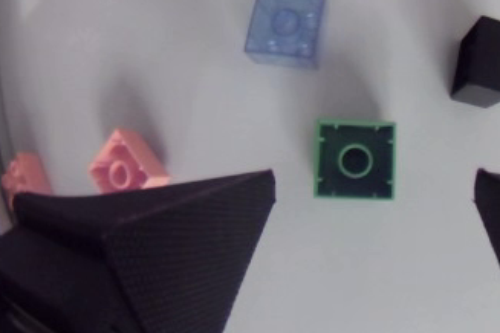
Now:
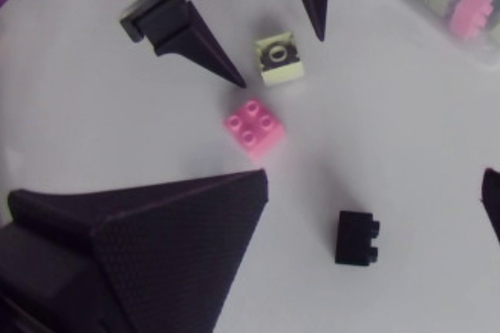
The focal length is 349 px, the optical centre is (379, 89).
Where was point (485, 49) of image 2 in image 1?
out of view
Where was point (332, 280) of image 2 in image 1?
[441, 116]
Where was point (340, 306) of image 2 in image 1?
[446, 153]
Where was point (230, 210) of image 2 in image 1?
on the gripper
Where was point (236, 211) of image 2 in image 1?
on the gripper
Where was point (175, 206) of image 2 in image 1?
on the gripper
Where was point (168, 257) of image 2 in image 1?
on the gripper
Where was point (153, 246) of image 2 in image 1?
on the gripper
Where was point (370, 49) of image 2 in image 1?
out of view
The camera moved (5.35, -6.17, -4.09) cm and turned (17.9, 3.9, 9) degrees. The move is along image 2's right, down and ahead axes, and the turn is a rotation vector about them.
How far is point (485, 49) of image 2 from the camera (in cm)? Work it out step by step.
Same point in image 1: out of view, so can't triangulate
Depth ≈ 27.7 cm
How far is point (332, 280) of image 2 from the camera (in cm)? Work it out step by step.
Same point in image 1: (441, 116)
Lens distortion: too large to triangulate
Depth ≈ 19.5 cm
